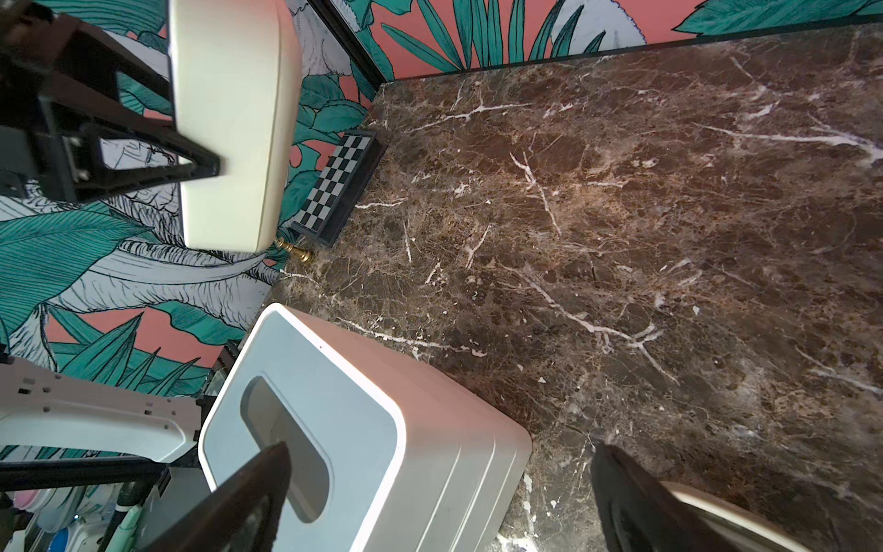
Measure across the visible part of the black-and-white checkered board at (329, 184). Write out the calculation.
Real span ≈ 22.3 cm
Edges: (305, 226), (359, 135)
Span in pixels = √((359 − 305)² + (226 − 135)²) = 106 px
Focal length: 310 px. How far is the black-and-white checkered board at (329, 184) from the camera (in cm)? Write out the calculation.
Distance = focal length × real span / span in pixels = 310 × 22.3 / 106 = 65.2 cm
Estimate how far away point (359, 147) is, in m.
0.67
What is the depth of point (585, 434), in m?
0.32
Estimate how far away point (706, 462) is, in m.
0.26
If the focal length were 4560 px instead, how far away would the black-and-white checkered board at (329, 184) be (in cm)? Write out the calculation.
Distance = focal length × real span / span in pixels = 4560 × 22.3 / 106 = 959.3 cm
